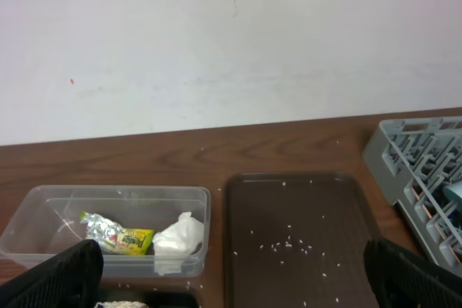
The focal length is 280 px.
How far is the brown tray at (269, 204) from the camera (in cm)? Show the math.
Physical span ~ 27.6 cm
Edges: (225, 241), (369, 239)
Span in pixels = sqrt((369 - 225)**2 + (241 - 239)**2) = 144 px
Distance = focal length * physical span / span in pixels = 280 * 27.6 / 144 = 53.7 cm
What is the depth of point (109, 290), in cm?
46.1
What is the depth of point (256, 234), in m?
0.534
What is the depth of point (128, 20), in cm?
53.3
